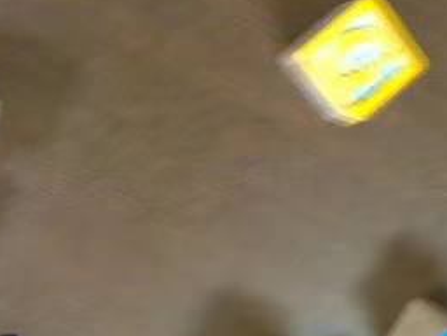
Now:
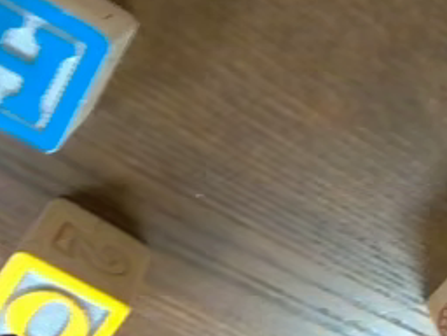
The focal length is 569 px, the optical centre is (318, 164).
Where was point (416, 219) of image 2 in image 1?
out of view
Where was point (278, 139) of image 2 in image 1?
[60, 295]
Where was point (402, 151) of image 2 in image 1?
[164, 292]
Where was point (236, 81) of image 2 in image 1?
[19, 255]
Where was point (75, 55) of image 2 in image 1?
out of view
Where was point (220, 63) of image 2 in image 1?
[4, 244]
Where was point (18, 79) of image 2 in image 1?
out of view
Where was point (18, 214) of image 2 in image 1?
out of view
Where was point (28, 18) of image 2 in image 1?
out of view
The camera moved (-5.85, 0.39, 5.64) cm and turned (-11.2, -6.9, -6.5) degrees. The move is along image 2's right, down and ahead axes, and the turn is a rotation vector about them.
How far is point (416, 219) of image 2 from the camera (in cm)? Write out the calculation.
Same point in image 1: out of view, so can't triangulate
Depth ~ 17.4 cm
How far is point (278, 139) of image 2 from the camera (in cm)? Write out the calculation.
Same point in image 1: (60, 295)
Lens distortion: small
With the camera's turn undone = (60, 295) rotated by (11.2, 6.9, 6.5) degrees = (137, 154)
Shift in x = 137 - 278 = -141 px
Pixels from centre = 137 - 318 = -181 px
Depth = (focal length * move right - pixels from centre * move ahead) / shift = (569 * (-5.85) - (-181) * 5.64) / (-141) = (-3328.65 - (-1020.84)) / (-141) = -2307.81 / (-141) = 16.4 cm
